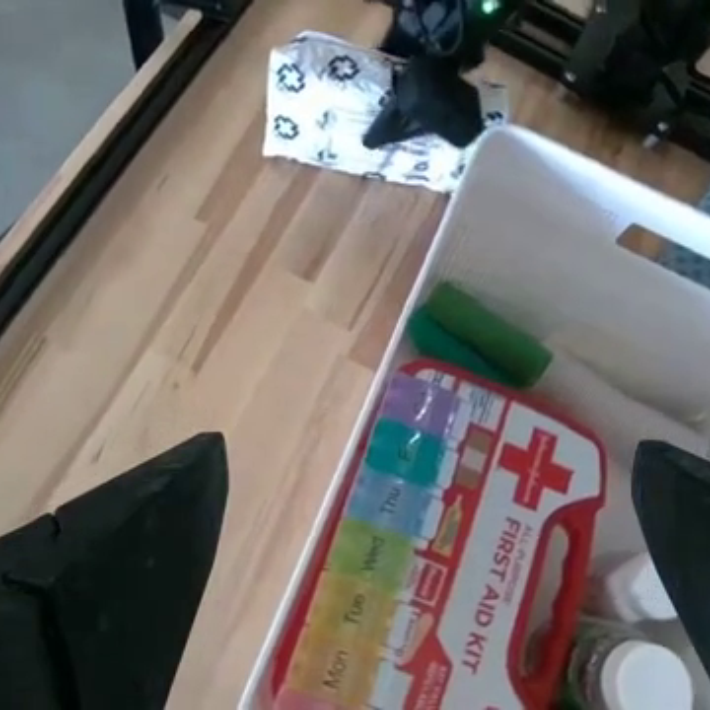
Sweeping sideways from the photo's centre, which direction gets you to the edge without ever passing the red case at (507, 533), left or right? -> left
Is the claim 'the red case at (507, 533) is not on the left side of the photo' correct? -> yes
